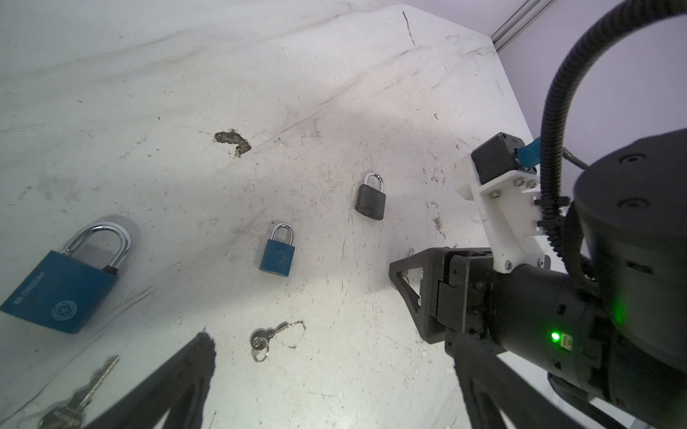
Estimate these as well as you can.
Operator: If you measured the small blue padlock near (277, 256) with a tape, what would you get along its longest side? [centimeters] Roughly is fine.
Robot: About 4 cm
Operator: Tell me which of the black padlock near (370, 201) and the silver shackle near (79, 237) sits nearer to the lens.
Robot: The silver shackle
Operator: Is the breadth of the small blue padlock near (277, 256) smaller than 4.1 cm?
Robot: Yes
